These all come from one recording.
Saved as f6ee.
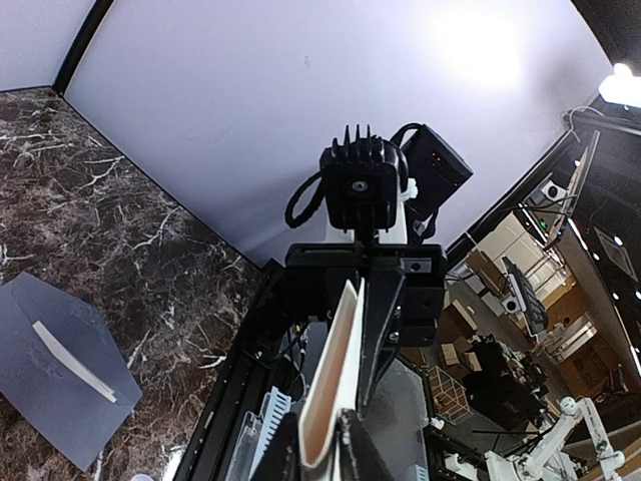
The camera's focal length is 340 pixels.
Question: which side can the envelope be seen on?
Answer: left

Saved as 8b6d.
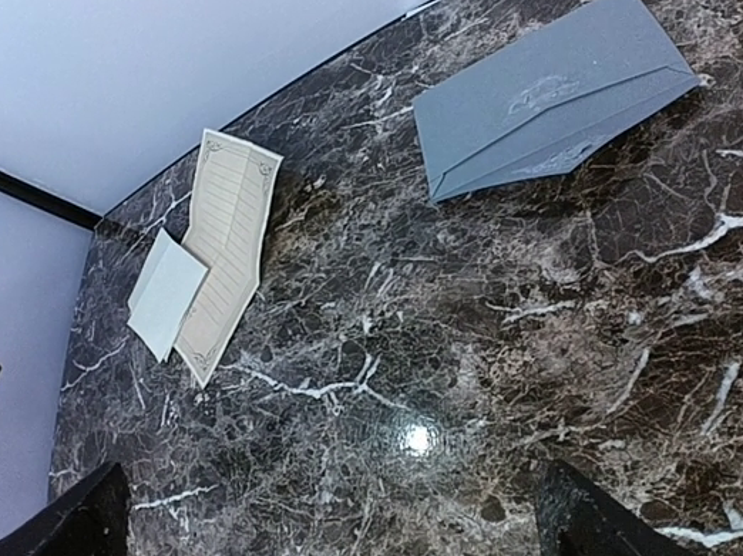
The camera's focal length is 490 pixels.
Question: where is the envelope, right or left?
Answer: right

